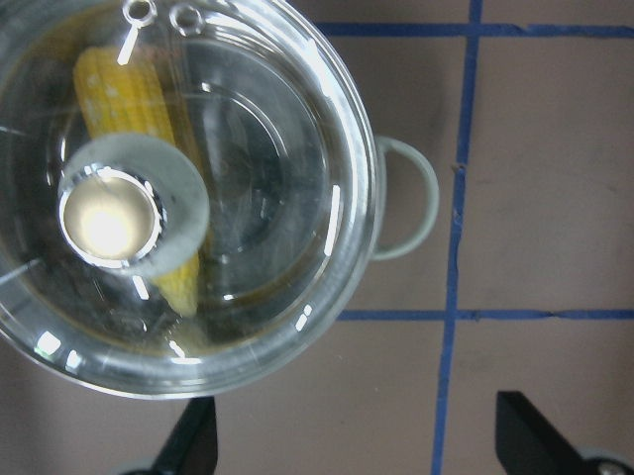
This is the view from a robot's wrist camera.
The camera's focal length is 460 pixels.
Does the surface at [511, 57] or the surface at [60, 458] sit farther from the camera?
The surface at [60, 458].
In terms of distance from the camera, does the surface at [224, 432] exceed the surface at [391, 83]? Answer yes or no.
Yes.
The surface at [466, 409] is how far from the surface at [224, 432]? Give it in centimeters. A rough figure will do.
23 cm.
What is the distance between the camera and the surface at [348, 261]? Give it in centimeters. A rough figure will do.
26 cm.
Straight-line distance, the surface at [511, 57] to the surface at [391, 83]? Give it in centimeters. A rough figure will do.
10 cm.
